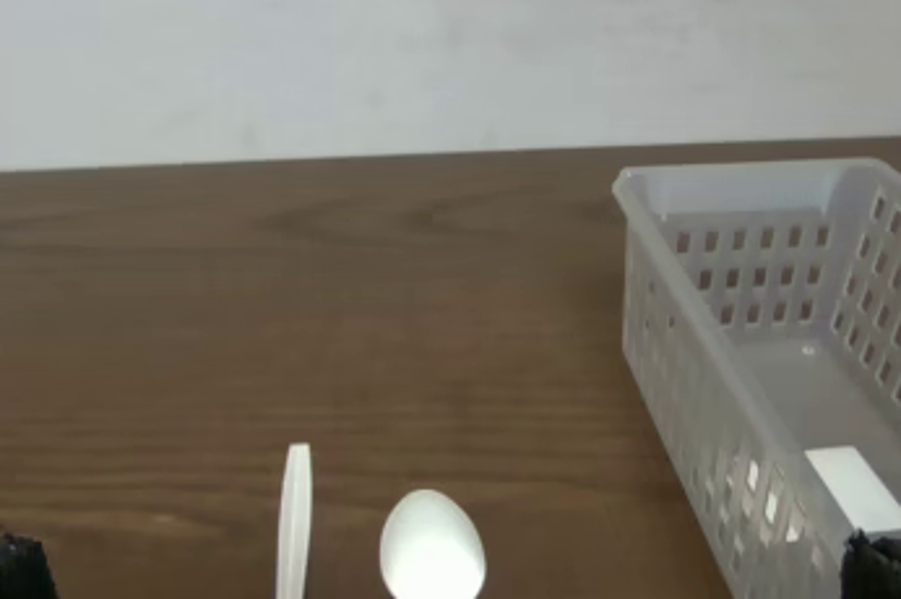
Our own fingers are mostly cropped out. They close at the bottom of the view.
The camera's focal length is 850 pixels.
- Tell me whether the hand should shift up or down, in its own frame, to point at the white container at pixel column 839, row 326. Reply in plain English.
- The gripper should go down.
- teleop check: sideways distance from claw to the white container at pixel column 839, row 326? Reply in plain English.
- Estimate: 19.7 centimetres right.
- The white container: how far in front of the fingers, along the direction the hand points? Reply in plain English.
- About 29.4 centimetres.
